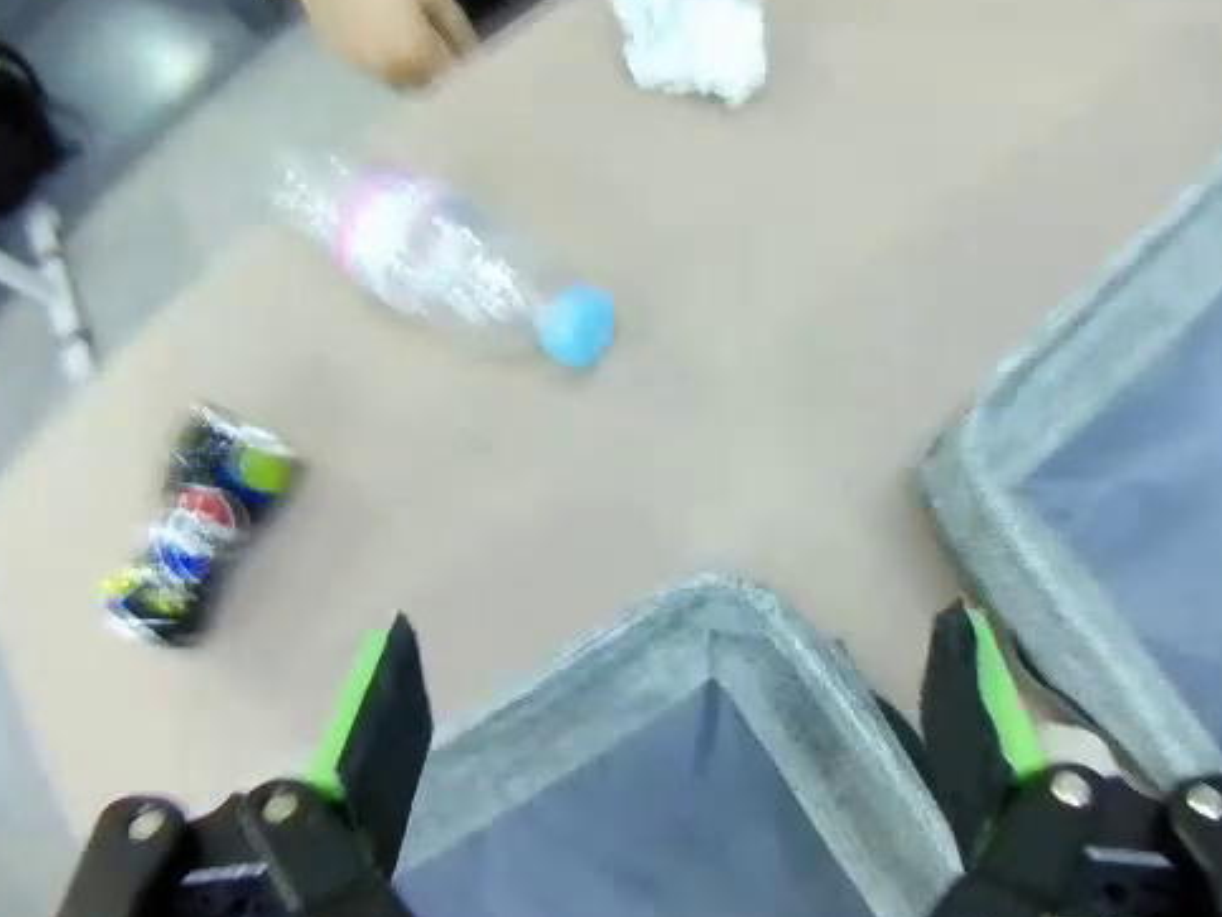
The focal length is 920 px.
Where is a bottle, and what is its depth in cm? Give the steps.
Pixel: (415, 241)
Edge pixels: (409, 313), (478, 211)
Size in the image = sqrt((478 - 409)**2 + (313 - 211)**2) = 123 px
Physical size ~ 5.4 cm
Depth = focal length * physical size / size in the image = 920 * 5.4 / 123 = 40.4 cm
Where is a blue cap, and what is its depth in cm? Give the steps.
Pixel: (576, 322)
Edge pixels: (555, 356), (598, 291)
Size in the image = sqrt((598 - 555)**2 + (356 - 291)**2) = 78 px
Physical size ~ 3.1 cm
Depth = focal length * physical size / size in the image = 920 * 3.1 / 78 = 36.6 cm
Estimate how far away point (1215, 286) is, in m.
0.33
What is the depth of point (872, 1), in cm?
39.7
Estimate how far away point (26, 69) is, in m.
1.60
